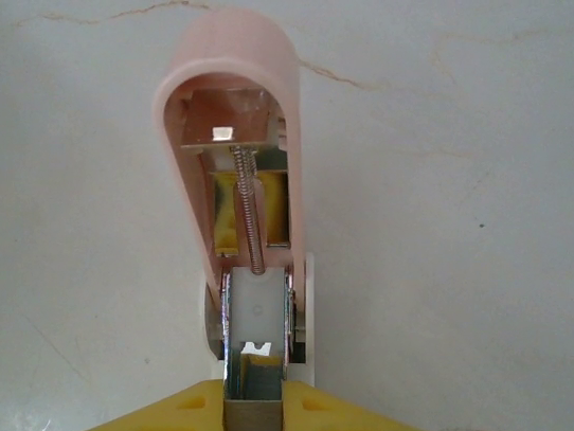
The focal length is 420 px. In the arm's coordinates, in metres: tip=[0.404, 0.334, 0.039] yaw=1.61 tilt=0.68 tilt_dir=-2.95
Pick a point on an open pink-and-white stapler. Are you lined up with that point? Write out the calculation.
Open pink-and-white stapler: pixel (236, 159)
Where the gripper would land, going straight down: (255, 402)
Gap right in the picture: about 0.001 m
Gap up in the picture: about 0.043 m
Picture right, in the arm's axes = (cos(yaw), sin(yaw)) = (cos(1.61), sin(1.61)) = (-0.039, 0.999)
Picture up, in the arm's axes = (-sin(yaw), cos(yaw)) = (-0.999, -0.039)
Move = gap right * picture right + gap up * picture up = 0.001 * (-0.039, 0.999) + 0.043 * (-0.999, -0.039) = (-0.043, -0.001) m
Goal = tip + move = (0.404, 0.334) + (-0.043, -0.001) = (0.361, 0.333) m
Distance to move = sqrt((-0.043)^2 + (-0.001)^2) = 0.043 m
Lined up (within 0.02 m)? 0.043 >= 0.02, so no
